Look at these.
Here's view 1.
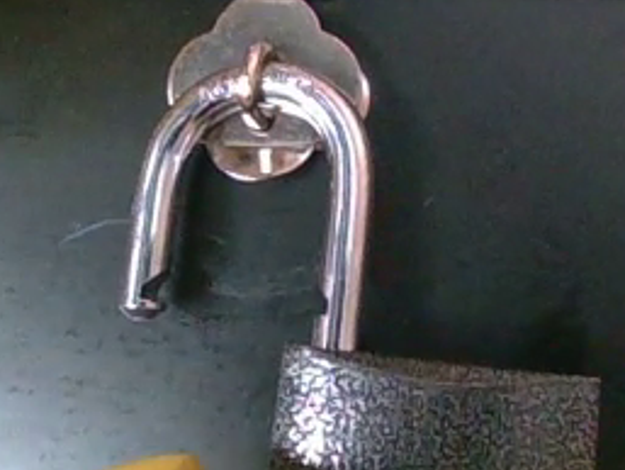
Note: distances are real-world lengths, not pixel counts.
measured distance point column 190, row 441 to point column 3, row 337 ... 25 mm
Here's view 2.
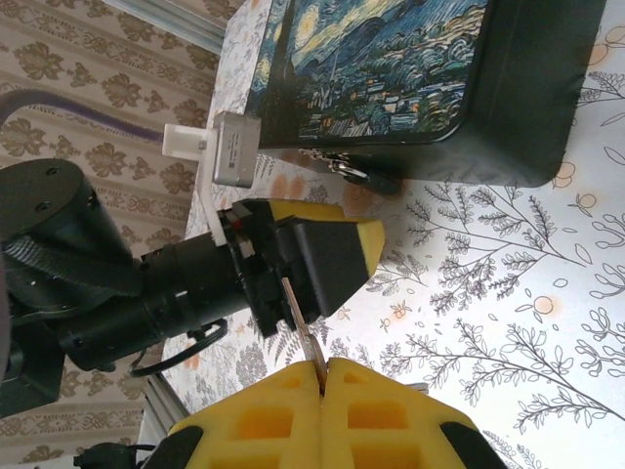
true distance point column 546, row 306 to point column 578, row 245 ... 33 mm
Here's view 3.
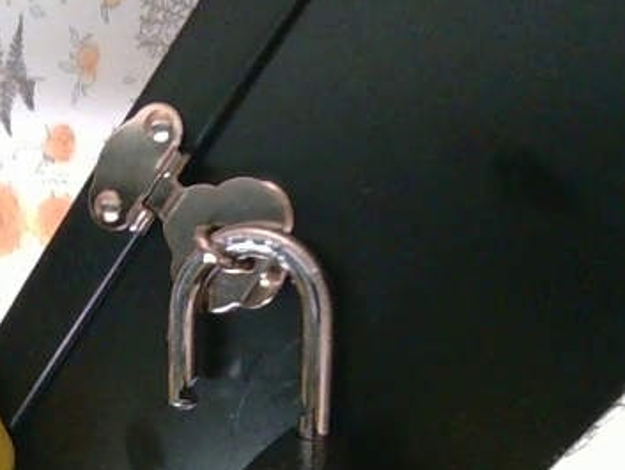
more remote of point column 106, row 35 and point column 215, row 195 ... Point column 106, row 35
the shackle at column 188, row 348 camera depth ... 107 mm
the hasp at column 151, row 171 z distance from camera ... 112 mm
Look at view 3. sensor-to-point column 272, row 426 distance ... 106 mm
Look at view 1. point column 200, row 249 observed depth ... 109 mm
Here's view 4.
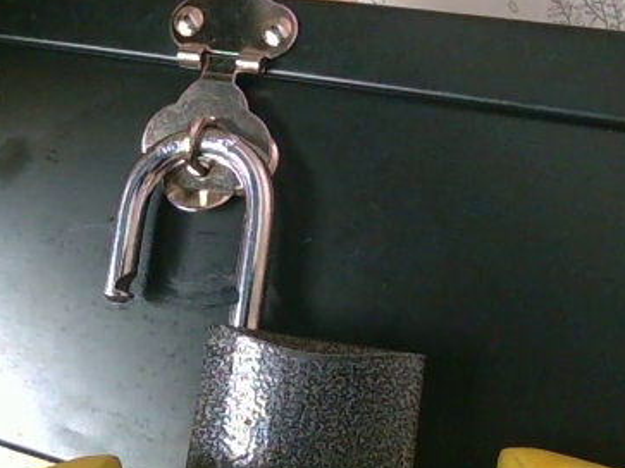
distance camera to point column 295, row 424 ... 86 mm
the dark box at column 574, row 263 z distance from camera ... 101 mm
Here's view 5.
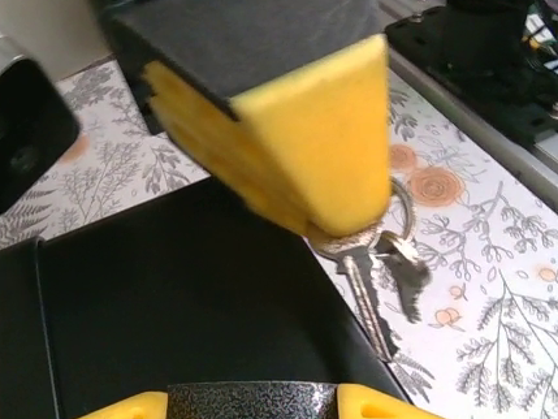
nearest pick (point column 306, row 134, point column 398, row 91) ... Point column 306, row 134
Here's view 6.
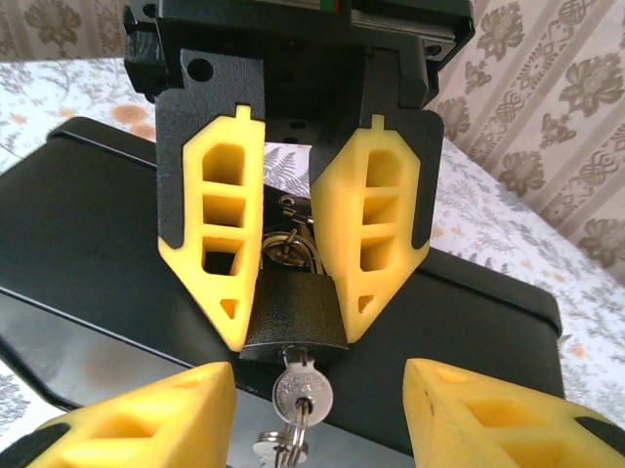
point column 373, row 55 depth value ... 100 mm
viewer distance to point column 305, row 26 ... 95 mm
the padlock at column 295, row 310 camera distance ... 112 mm
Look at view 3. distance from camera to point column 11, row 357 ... 123 mm
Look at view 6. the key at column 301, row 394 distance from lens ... 103 mm
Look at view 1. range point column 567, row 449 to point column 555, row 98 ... 40 mm
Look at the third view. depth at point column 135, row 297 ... 114 mm
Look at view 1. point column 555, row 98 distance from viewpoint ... 103 mm
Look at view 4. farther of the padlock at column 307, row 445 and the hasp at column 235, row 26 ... The hasp
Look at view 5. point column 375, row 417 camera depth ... 80 mm
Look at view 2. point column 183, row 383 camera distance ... 598 mm
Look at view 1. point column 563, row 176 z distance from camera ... 102 mm
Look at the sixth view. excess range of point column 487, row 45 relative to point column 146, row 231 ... 389 mm
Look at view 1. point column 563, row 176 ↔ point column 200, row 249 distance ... 41 mm
